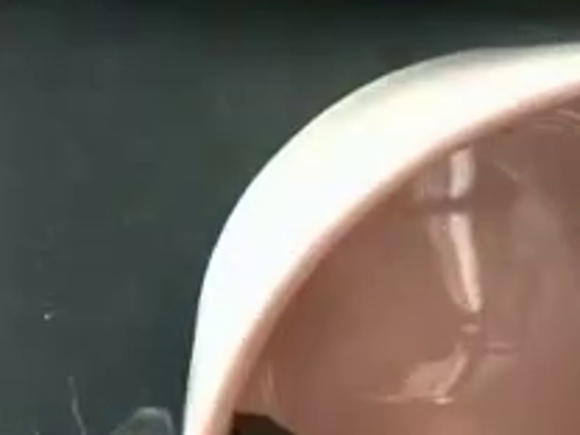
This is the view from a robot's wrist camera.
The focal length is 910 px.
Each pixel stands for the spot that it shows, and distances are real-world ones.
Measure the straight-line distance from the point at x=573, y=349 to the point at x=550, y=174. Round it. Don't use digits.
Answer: Three centimetres
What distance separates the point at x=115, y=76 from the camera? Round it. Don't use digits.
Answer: Nineteen centimetres
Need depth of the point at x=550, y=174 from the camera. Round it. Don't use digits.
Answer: Fifteen centimetres
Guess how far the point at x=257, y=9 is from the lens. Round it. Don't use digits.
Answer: Nineteen centimetres
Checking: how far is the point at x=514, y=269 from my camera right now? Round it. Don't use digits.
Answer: Sixteen centimetres
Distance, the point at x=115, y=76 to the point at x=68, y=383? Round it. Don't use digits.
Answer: Seven centimetres
